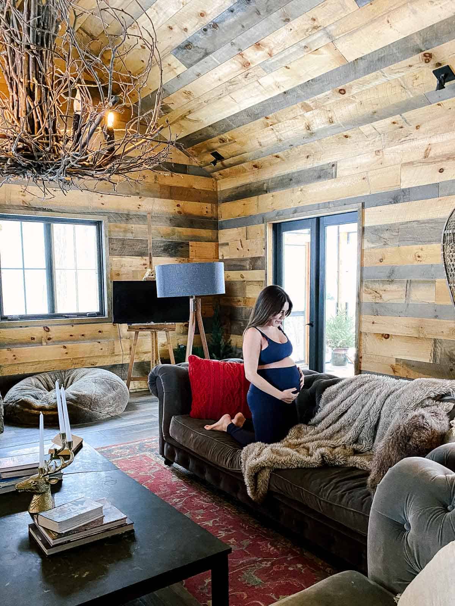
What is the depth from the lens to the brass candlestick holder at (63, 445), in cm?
212.3
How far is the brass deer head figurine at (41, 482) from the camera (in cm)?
195.2
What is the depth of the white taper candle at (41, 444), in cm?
195.2
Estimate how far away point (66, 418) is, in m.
2.158
